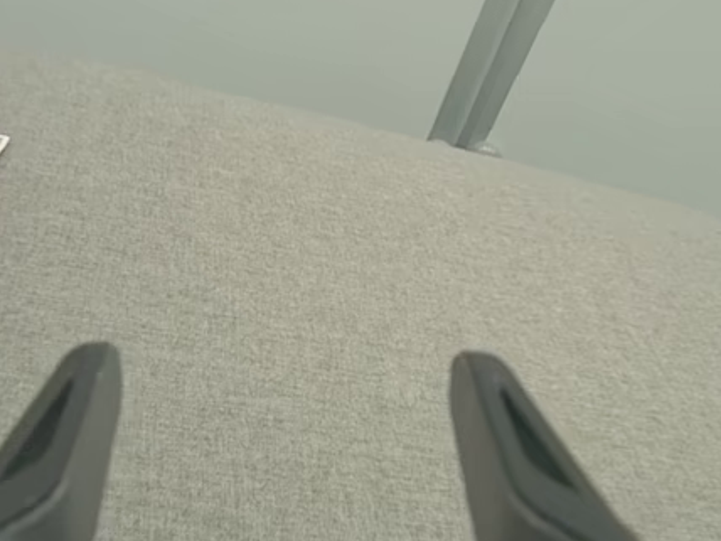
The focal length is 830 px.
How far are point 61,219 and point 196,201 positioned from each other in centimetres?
5.9

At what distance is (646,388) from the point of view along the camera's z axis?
32.7cm

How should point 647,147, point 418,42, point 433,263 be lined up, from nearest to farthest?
point 433,263, point 418,42, point 647,147

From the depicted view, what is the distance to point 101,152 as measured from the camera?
338 mm

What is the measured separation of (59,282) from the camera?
0.26 metres

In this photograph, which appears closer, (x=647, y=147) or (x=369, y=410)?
(x=369, y=410)

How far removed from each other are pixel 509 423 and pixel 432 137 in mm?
741

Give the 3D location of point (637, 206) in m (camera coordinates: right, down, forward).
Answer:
(0.162, -0.036, 0.518)

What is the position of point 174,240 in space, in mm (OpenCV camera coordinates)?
(-69, -11, 302)

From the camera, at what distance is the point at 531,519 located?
81mm

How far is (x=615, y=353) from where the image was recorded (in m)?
0.34

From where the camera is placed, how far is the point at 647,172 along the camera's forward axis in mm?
896

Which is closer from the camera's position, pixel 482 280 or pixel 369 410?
pixel 369 410

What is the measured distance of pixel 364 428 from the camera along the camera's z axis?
256mm

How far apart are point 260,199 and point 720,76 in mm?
642

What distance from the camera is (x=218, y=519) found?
0.21m

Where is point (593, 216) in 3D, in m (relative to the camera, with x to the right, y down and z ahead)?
(0.124, -0.028, 0.468)

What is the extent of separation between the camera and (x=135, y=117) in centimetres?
38.0

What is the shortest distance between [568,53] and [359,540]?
0.67m

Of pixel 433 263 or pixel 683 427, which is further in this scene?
pixel 433 263

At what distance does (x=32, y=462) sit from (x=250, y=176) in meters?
0.29

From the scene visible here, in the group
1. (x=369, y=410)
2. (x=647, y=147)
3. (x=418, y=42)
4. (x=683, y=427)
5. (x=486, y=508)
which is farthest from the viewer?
(x=647, y=147)

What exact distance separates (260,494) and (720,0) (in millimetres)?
737
